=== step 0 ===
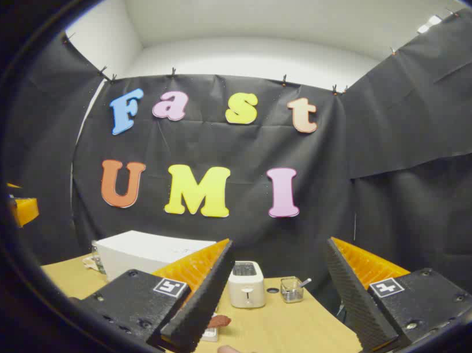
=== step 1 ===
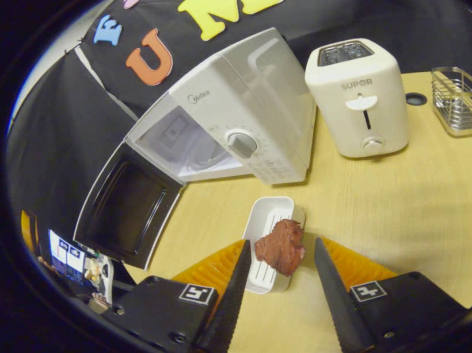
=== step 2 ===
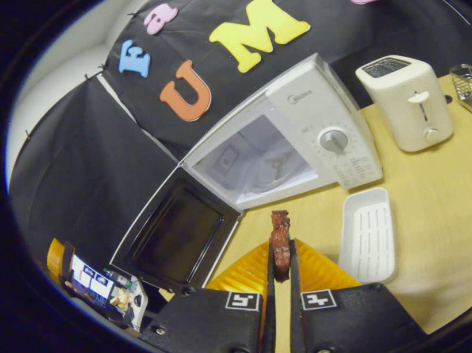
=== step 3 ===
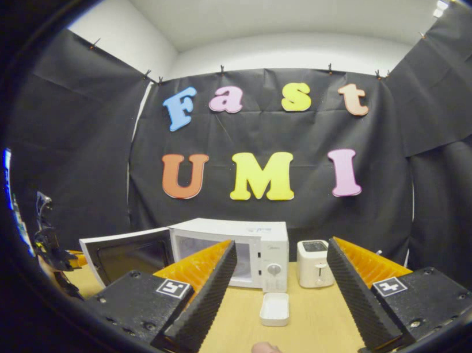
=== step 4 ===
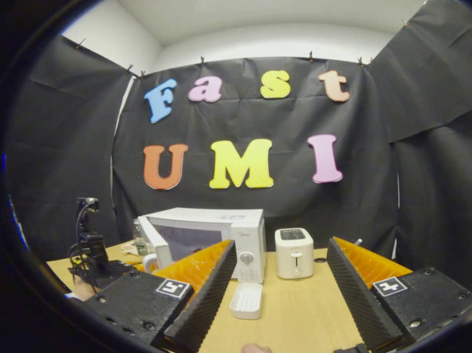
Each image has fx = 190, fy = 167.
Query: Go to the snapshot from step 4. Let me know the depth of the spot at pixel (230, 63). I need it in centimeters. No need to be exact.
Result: 113
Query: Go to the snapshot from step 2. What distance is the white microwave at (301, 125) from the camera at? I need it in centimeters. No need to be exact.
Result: 24
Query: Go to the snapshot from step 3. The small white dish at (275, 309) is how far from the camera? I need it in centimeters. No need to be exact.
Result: 39
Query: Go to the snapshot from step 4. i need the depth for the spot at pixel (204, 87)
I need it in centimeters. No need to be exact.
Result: 112
